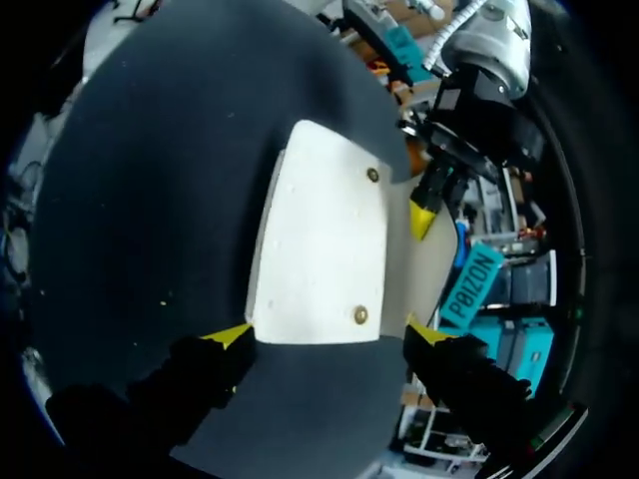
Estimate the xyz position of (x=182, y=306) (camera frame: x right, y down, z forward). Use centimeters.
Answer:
(-12.0, 4.8, 13.7)

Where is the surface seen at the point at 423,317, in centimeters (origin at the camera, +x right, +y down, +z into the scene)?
(9.0, 6.7, 18.2)

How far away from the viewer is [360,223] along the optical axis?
0.202 m

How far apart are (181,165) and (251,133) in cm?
8.7

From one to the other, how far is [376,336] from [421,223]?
12.4 centimetres

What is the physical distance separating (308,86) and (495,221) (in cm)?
258.5

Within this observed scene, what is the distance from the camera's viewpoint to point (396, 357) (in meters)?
0.444

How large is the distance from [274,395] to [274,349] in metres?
0.060

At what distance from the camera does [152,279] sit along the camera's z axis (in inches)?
4.70

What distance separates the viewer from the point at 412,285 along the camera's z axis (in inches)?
8.16

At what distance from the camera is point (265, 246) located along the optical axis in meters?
0.148

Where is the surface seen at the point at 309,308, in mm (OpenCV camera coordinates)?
(-17, 48, 163)

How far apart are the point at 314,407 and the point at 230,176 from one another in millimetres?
306

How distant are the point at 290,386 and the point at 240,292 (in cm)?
13.2

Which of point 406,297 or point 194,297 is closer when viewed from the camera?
point 194,297

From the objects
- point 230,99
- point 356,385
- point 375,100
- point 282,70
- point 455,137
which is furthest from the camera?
point 375,100

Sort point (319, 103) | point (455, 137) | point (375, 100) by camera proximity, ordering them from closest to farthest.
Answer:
point (455, 137) < point (319, 103) < point (375, 100)

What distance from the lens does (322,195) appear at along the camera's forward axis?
0.181 m

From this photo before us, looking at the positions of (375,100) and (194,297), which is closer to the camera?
(194,297)

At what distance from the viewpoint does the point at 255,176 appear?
0.198 metres

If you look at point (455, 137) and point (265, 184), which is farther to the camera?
point (265, 184)

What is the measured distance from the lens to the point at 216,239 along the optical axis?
0.545ft

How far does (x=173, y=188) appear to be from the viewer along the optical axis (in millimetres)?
135
